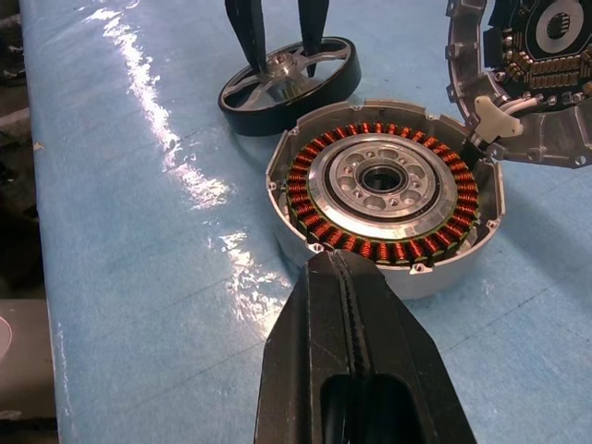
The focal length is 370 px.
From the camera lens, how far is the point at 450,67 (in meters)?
0.167

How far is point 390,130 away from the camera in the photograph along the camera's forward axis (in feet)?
0.586

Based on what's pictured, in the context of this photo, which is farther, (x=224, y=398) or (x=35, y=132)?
(x=35, y=132)

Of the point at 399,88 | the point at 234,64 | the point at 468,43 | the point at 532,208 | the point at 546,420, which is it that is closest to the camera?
the point at 546,420

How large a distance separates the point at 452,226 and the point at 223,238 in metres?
0.104

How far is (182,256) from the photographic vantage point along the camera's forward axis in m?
0.176

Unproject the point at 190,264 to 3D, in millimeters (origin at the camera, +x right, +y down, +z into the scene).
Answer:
(-47, 21, 173)

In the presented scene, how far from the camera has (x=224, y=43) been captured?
0.964 feet

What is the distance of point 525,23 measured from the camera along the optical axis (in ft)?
0.442

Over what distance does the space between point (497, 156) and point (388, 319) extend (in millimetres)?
115

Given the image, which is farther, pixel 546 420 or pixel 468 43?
pixel 468 43

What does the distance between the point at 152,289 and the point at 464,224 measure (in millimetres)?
137

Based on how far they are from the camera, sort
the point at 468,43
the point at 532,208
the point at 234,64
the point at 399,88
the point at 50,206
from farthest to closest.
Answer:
1. the point at 234,64
2. the point at 399,88
3. the point at 50,206
4. the point at 532,208
5. the point at 468,43

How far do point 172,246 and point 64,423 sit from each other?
8.2 cm

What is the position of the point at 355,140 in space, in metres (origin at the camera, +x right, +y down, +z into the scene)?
(0.031, -0.038, 0.173)

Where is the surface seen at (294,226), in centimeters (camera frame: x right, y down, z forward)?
(0.2, 0.2, 15.3)

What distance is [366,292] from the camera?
0.253 feet

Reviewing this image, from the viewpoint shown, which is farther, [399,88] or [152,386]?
[399,88]

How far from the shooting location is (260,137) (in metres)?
0.224

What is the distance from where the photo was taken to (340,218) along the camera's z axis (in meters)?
0.146

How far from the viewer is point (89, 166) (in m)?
0.221

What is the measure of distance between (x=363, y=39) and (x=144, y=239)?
0.733ft

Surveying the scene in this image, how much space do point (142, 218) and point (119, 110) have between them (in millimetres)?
104
